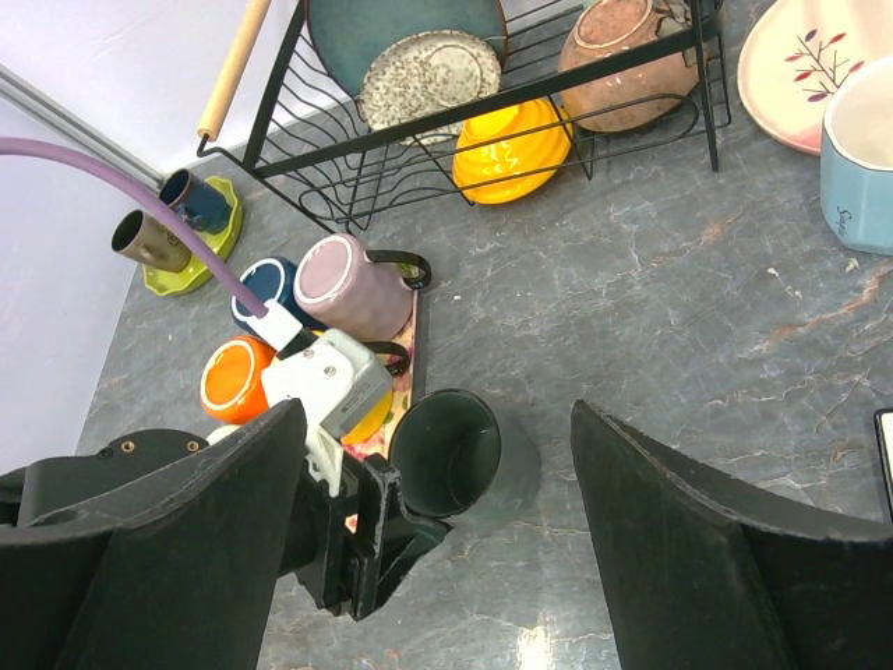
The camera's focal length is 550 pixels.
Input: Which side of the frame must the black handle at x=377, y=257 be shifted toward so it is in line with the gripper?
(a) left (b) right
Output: (b) right
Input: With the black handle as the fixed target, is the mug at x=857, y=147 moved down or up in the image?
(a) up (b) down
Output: (b) down
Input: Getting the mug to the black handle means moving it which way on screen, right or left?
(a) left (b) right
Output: (a) left
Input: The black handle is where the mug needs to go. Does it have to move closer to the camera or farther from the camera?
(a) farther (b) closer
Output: (a) farther
